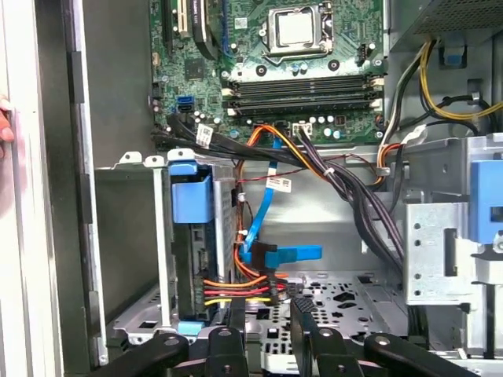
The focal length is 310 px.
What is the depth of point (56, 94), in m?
0.19
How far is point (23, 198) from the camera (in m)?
0.39
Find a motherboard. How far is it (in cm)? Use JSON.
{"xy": [240, 64], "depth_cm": 33.1}
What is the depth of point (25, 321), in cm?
40.3
